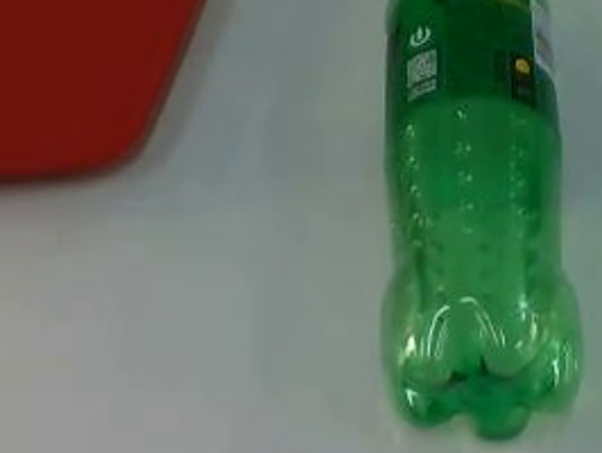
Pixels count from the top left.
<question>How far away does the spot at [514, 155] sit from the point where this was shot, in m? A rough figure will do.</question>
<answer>approx. 0.43 m</answer>
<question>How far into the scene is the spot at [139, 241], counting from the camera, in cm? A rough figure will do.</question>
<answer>approx. 50 cm</answer>
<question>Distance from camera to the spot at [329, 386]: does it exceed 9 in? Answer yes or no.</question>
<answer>yes</answer>
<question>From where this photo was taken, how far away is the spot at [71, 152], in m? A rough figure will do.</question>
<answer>approx. 0.52 m</answer>
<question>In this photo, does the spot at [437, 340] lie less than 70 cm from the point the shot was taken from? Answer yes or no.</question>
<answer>yes</answer>
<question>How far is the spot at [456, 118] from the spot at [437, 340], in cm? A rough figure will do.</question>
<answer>approx. 7 cm</answer>
